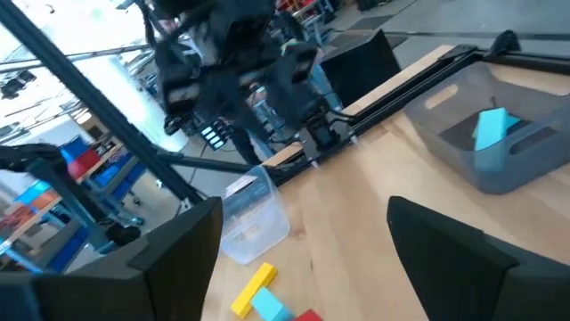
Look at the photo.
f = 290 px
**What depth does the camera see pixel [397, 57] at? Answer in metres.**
3.13 m

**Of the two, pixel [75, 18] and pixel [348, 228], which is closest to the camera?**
Pixel [348, 228]

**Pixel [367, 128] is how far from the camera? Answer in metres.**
0.66 m

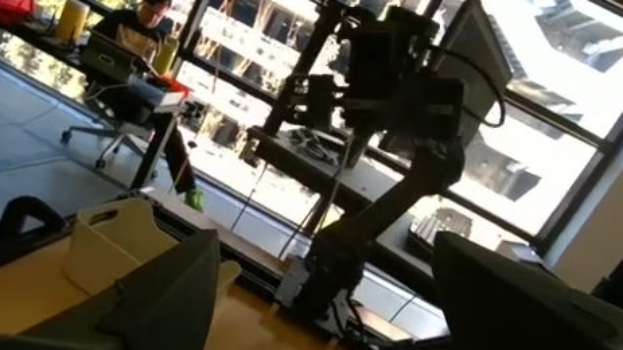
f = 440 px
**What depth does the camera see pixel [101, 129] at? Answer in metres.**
3.31 m

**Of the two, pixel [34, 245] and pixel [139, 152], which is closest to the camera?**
Pixel [34, 245]

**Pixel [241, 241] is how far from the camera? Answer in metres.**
0.84 m

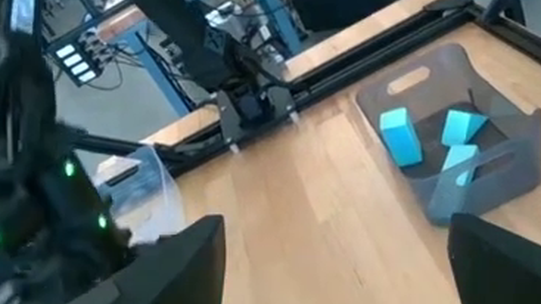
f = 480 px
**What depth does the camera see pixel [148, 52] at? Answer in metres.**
1.94 m

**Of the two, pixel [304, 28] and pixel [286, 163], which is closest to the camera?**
Pixel [286, 163]

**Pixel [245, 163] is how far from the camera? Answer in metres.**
0.72 m

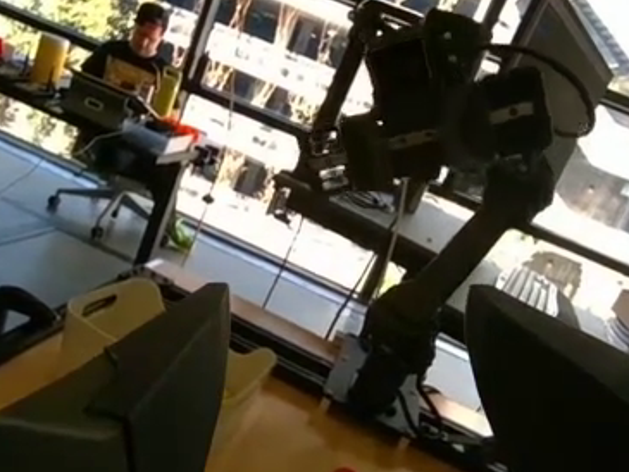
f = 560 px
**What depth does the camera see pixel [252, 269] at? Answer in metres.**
3.35 m

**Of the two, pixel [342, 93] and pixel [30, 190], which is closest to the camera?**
Pixel [342, 93]

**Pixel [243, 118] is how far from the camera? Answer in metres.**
3.47 m

